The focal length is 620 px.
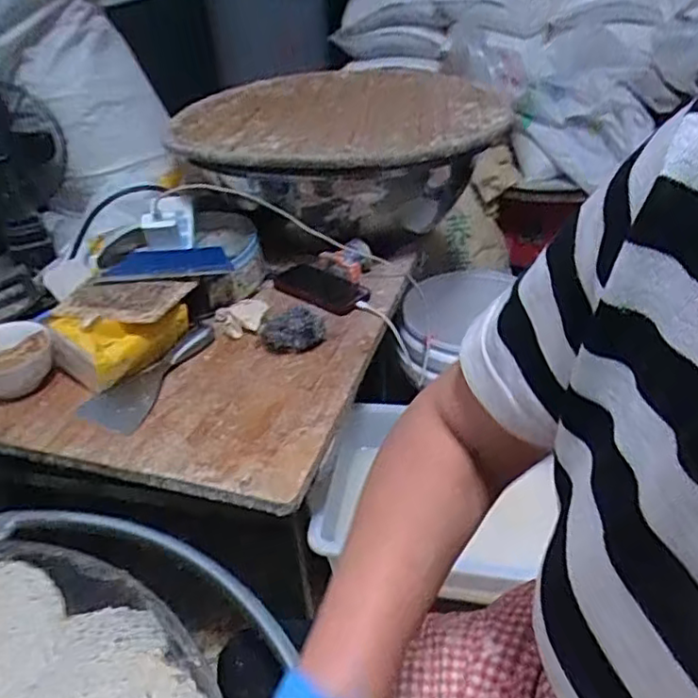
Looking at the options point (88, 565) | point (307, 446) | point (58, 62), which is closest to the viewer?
point (88, 565)

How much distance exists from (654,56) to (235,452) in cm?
154.3

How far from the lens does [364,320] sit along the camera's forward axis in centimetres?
92.9

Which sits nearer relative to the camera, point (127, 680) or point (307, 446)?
point (127, 680)

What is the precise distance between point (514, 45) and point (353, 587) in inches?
67.05

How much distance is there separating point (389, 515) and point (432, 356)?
76.4 centimetres

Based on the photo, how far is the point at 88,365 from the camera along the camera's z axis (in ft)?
2.664

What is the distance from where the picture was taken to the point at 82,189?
4.169 ft

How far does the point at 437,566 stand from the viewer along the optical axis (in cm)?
38.2

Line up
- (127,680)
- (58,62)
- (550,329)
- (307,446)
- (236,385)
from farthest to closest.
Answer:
1. (58,62)
2. (236,385)
3. (307,446)
4. (127,680)
5. (550,329)

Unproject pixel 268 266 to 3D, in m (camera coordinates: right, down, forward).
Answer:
(-0.134, -0.137, 1.038)

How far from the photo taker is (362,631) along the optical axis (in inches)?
14.06

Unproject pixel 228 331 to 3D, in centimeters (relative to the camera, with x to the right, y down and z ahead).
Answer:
(-17.6, -2.6, 91.2)

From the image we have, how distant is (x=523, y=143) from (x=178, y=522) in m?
1.291

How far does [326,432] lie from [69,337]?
1.209ft

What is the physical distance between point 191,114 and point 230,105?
76 millimetres

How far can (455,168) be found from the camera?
1078mm

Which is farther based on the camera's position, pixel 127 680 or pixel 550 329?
pixel 127 680

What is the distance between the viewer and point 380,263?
1044 mm

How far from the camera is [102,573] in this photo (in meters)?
0.565

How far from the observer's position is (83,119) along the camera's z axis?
3.884 ft

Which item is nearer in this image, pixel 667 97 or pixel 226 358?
pixel 226 358

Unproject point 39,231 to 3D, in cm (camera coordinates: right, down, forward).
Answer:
(-58.5, -22.2, 117.7)
